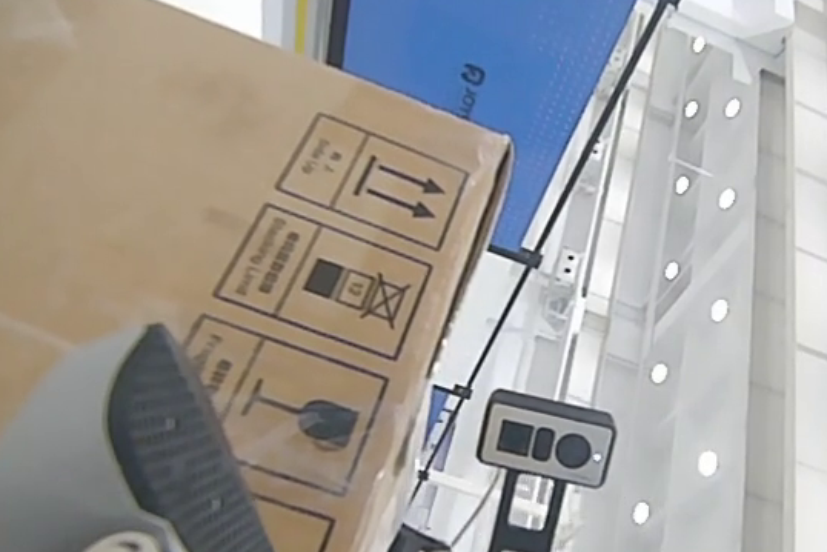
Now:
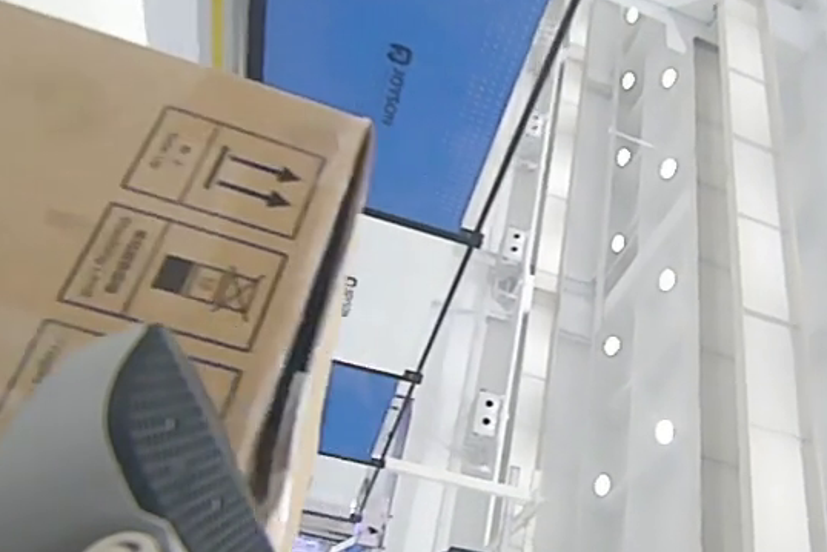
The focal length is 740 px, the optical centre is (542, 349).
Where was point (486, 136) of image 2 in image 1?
[552, 158]
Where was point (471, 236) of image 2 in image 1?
[530, 256]
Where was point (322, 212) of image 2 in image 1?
[464, 226]
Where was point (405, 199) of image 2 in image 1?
hidden
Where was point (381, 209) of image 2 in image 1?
hidden
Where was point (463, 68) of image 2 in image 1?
[533, 90]
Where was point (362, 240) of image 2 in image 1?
hidden
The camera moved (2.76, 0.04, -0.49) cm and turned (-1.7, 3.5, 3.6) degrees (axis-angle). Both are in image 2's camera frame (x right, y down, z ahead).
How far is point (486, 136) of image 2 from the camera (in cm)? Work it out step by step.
In image 1: (552, 158)
Lens distortion: small
Corrected for the turn = (552, 158) rotated by (1.7, -3.5, -3.6) degrees = (494, 135)
Parallax in x = 494 - 486 = 8 px, too small to triangulate
Estimated depth ≈ 285.3 cm
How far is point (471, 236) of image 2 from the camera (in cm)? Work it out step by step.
In image 1: (530, 256)
Lens distortion: small
Corrected for the turn = (530, 256) rotated by (1.7, -3.5, -3.6) degrees = (478, 236)
Parallax in x = 478 - 471 = 7 px, too small to triangulate
Estimated depth ≈ 331.8 cm
